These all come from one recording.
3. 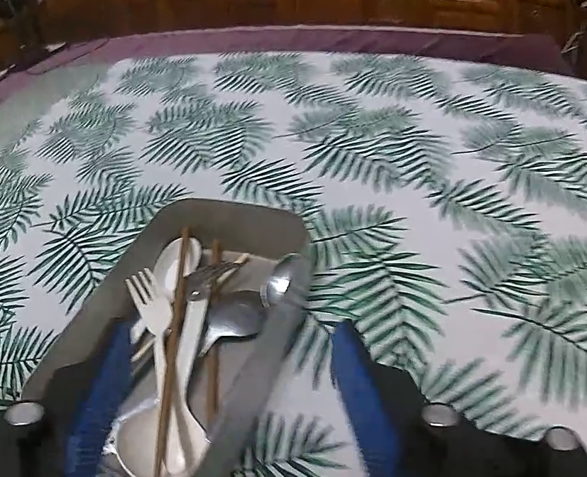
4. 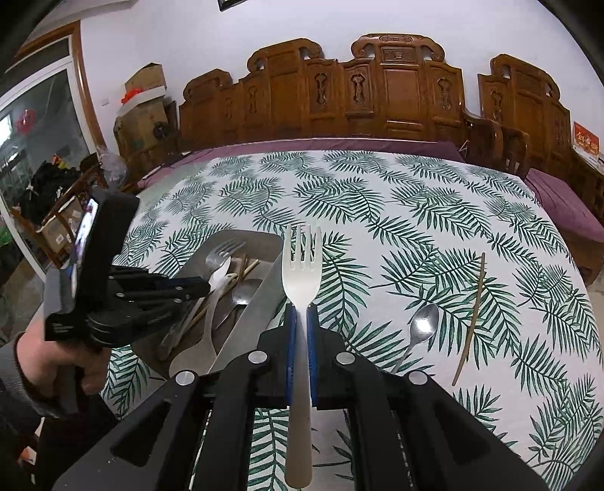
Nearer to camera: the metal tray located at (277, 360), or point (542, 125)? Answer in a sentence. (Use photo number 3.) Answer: It looks like the metal tray located at (277, 360) is nearer.
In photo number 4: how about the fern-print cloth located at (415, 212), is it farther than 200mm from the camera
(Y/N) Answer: Y
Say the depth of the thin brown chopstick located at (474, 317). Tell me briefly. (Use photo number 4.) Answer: Around 205mm.
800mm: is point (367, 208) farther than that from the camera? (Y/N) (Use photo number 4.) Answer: N
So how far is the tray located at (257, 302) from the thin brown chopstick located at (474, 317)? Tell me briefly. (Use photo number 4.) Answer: approx 245mm
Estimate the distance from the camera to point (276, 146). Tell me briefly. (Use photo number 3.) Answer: Approximately 494mm.
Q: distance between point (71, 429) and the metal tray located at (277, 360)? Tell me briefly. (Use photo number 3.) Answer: Somewhere around 203mm.
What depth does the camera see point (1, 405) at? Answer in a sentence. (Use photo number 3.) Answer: It's about 259mm away.
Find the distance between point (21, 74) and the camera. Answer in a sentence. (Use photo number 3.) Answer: Its depth is about 1356mm.
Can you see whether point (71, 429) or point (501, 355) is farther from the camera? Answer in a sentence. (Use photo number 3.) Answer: I think point (501, 355).
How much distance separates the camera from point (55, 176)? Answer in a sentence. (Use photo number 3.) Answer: The depth is 505mm.
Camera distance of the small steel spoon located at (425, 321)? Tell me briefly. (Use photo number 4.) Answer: 212mm.
